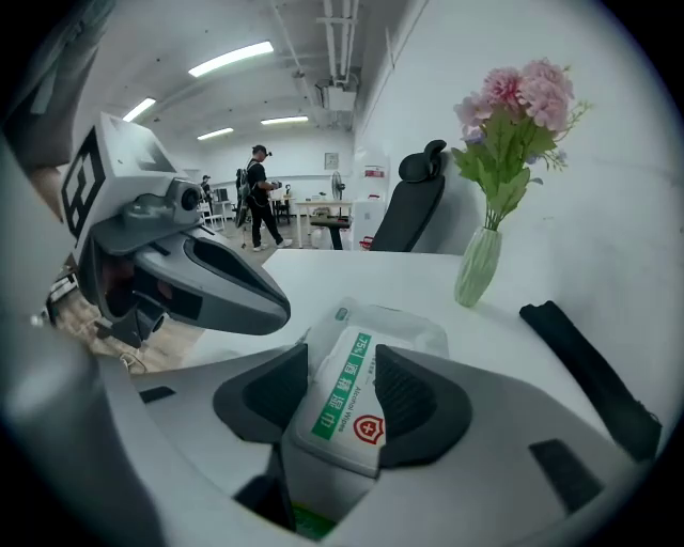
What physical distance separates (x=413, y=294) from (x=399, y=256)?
0.16m

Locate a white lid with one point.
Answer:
(344, 402)

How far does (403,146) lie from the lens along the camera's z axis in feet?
3.06

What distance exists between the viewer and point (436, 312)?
21.9 cm

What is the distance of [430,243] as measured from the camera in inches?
28.08

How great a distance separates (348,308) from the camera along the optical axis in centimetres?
22.0

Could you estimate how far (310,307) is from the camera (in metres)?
0.23

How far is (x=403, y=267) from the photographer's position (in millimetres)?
351

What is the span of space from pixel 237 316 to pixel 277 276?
22.7 cm

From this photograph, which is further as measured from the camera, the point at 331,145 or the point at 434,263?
the point at 331,145

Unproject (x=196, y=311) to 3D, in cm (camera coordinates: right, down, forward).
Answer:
(-8.4, 2.4, 7.3)

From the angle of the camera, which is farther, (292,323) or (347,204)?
(347,204)

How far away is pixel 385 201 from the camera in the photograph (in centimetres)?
138.0

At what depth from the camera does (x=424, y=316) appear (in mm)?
210

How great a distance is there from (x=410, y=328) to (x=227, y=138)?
6628 mm

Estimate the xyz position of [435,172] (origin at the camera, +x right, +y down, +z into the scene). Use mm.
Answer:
(397, -413, 574)

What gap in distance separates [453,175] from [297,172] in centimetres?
514.8
